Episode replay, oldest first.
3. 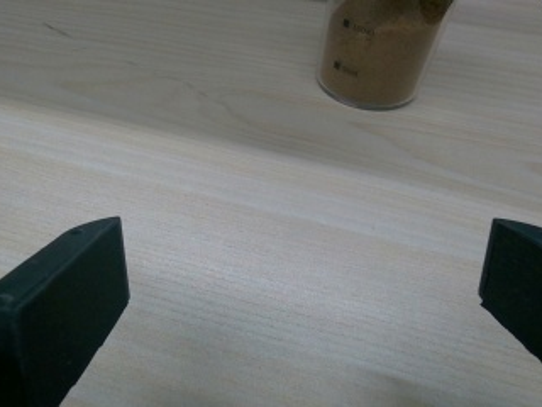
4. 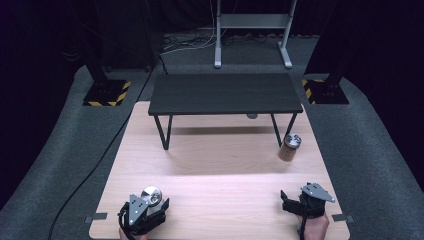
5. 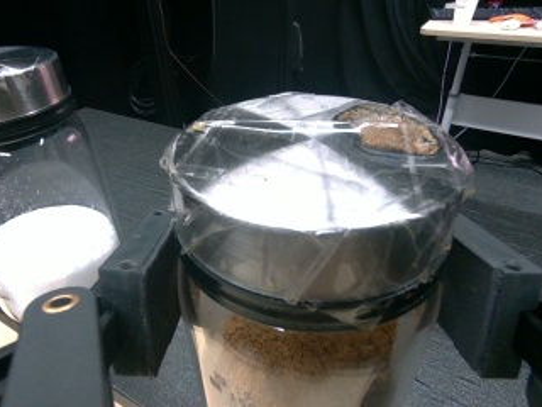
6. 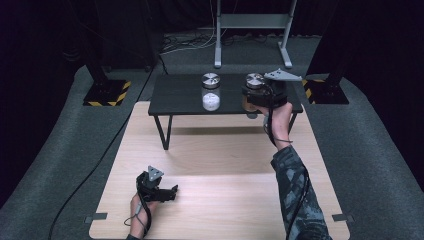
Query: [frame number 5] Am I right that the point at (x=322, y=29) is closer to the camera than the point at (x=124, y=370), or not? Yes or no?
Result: no
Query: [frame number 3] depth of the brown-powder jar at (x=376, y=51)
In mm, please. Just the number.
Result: 187
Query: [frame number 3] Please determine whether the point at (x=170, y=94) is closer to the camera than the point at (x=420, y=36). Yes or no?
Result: no
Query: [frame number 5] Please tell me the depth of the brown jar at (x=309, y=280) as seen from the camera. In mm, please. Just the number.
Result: 61
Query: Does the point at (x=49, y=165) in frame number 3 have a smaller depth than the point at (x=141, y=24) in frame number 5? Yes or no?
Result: yes
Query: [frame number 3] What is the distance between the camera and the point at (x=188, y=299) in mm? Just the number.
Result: 126
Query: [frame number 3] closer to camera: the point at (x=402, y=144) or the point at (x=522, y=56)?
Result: point at (x=402, y=144)
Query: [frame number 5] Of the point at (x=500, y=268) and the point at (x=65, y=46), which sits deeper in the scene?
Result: point at (x=65, y=46)
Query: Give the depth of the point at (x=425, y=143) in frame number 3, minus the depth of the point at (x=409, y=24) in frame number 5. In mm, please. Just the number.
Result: -1422
